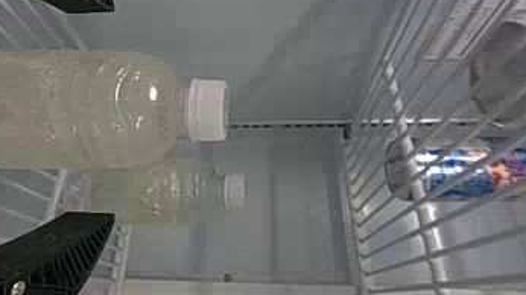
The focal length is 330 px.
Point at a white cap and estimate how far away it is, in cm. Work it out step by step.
Location: (207, 108)
Edges: (207, 81), (207, 140)
Apparent size = 140 - 81 = 59 px
Actual size ≈ 2.9 cm
Depth = focal length · actual size / apparent size = 330 · 2.9 / 59 = 16.2 cm
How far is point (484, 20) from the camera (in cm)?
27.5
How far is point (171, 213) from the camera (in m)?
0.266
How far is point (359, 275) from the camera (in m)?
0.362
